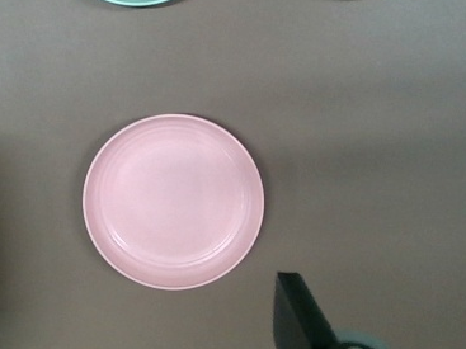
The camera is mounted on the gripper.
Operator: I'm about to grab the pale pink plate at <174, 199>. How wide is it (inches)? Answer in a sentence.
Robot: The width across the pale pink plate at <174, 199> works out to 8.0 inches.
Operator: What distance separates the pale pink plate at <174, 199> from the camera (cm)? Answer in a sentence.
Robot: The z-distance from the camera to the pale pink plate at <174, 199> is 56.0 centimetres.
